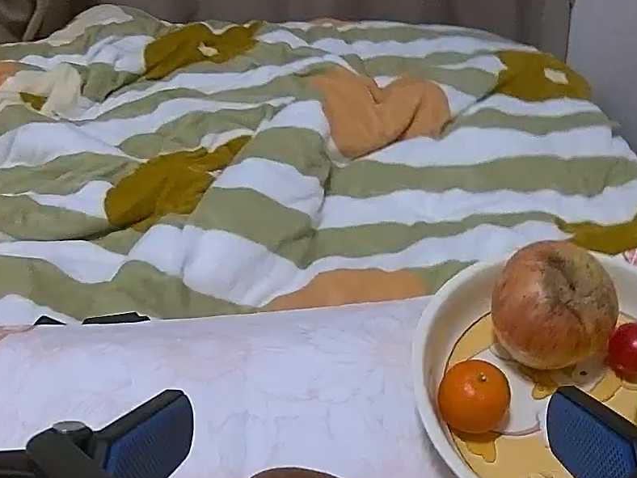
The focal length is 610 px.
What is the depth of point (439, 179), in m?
0.81
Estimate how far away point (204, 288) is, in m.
0.60
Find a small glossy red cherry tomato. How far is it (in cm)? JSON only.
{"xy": [633, 347], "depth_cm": 32.4}
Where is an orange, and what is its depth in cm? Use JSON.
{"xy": [475, 391], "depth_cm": 28.9}
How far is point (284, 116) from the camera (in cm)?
81.3
